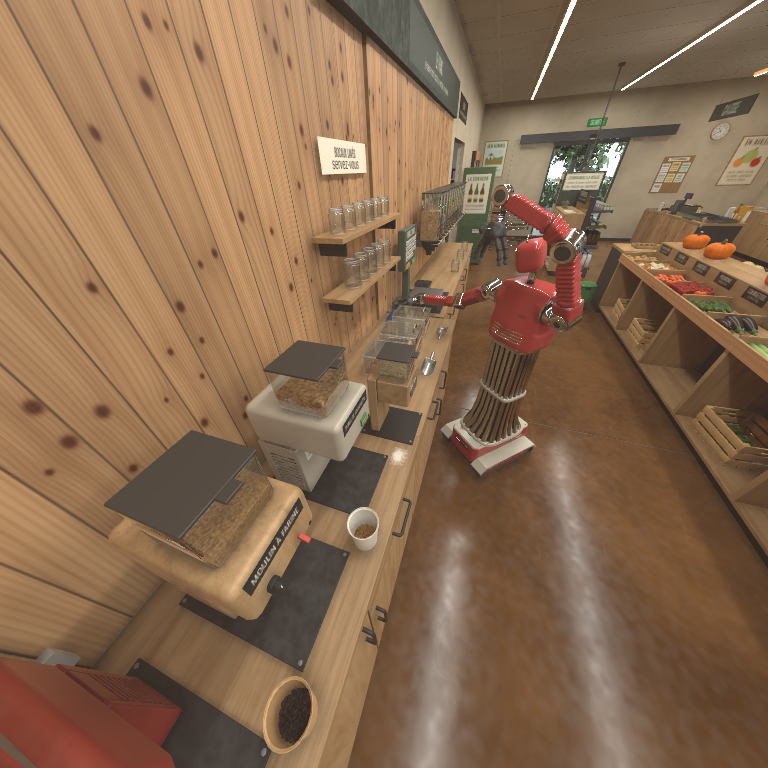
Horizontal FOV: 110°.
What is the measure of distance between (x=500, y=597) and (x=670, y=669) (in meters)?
0.72

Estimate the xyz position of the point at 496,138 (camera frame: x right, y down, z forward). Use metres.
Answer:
(3.047, -6.649, 7.292)

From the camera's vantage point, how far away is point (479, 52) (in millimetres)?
3840

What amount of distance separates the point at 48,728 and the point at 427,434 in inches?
58.16

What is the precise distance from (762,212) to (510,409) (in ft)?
29.32

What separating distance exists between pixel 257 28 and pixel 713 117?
9.28m

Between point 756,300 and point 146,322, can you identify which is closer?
point 146,322

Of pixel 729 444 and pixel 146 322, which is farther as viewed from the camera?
pixel 729 444

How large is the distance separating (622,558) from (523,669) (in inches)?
33.83

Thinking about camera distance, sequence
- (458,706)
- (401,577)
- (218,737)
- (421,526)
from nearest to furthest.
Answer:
(218,737)
(458,706)
(401,577)
(421,526)

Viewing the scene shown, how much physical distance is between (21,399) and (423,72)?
2.91 metres

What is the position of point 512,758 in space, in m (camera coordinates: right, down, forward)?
(0.495, 1.443, 1.037)

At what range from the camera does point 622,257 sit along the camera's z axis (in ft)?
11.63

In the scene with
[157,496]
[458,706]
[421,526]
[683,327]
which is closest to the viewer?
[157,496]

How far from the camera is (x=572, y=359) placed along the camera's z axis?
3.14 meters

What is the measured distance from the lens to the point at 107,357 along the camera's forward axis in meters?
0.58

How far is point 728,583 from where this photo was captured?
1441 millimetres

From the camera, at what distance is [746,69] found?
509.5cm

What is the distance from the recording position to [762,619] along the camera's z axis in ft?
4.34

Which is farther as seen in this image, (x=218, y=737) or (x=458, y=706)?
(x=458, y=706)

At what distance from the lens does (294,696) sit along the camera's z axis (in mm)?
586

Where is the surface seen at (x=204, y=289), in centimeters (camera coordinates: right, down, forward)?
(-50.7, -26.7, 76.1)

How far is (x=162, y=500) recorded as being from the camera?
42.1 centimetres
